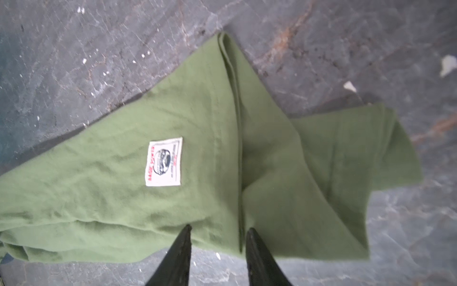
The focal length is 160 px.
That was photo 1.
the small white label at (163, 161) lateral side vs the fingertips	left
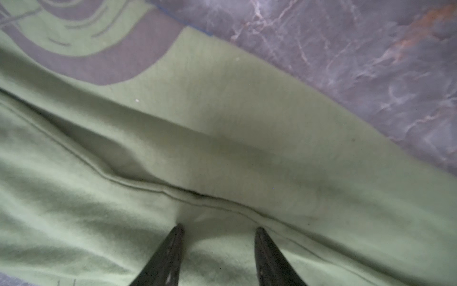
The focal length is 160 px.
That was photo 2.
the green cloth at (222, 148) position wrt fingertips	3 mm to the right, then 44 mm up, then 18 mm forward
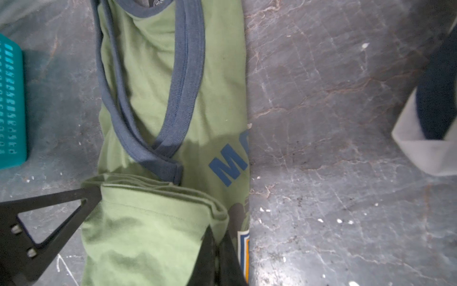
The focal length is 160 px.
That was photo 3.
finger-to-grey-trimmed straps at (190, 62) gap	144 mm
